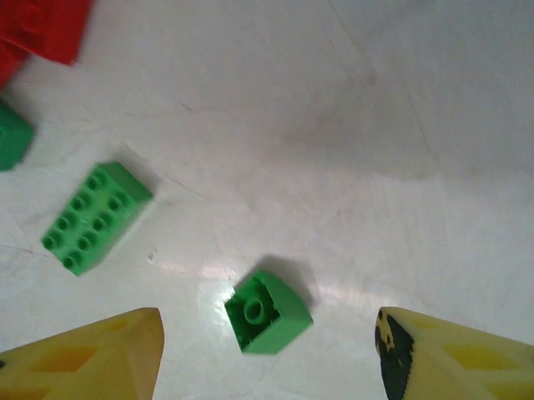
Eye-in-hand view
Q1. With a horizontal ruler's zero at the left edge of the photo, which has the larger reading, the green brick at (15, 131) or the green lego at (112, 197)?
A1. the green lego

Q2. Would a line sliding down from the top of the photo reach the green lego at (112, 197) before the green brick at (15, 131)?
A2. no

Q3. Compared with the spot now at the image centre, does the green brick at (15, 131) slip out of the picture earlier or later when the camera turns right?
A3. earlier

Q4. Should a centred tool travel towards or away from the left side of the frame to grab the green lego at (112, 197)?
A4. towards

